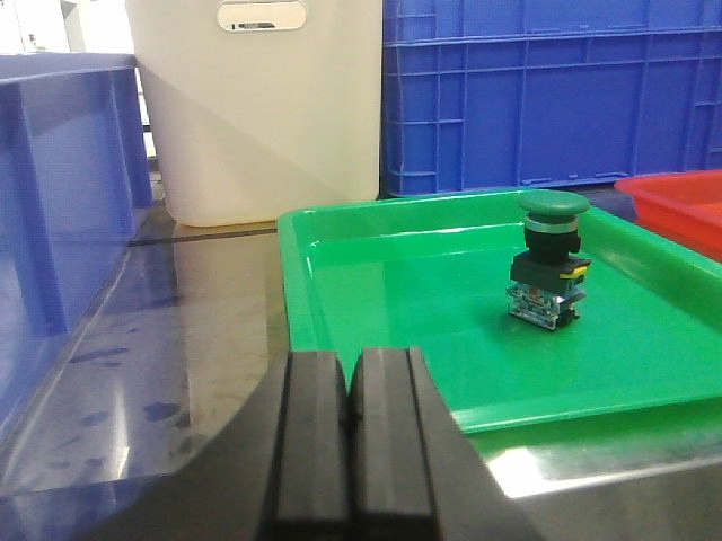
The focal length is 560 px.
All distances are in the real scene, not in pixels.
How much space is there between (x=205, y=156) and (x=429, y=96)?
23.3cm

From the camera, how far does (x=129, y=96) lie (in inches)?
20.43

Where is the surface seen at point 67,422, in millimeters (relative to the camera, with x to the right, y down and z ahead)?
(-133, 84, 269)

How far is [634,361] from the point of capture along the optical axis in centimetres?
29.2

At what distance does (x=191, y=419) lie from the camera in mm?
266

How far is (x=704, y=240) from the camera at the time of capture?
431 millimetres

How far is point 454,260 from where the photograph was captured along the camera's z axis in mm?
441

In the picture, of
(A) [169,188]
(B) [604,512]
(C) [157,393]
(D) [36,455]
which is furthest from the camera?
(A) [169,188]

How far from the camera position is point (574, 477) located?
197 millimetres

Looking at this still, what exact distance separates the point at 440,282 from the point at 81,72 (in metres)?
0.290

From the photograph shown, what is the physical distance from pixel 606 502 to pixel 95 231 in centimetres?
36.4

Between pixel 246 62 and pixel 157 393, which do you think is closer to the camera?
pixel 157 393

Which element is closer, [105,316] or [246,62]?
[105,316]

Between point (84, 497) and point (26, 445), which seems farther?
point (26, 445)

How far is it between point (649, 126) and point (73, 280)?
1.943 feet

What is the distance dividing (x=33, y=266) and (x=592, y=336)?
312 mm

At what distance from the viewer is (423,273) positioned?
419mm

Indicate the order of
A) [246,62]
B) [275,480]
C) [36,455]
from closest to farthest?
[275,480] < [36,455] < [246,62]

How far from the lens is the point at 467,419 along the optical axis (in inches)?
8.37

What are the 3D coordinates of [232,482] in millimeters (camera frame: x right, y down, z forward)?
(-14, 30, 71)

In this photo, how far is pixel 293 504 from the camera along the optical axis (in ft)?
0.226

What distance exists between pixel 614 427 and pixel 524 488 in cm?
5.2

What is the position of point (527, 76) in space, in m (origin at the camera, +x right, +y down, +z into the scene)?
(0.188, -0.177, 0.581)
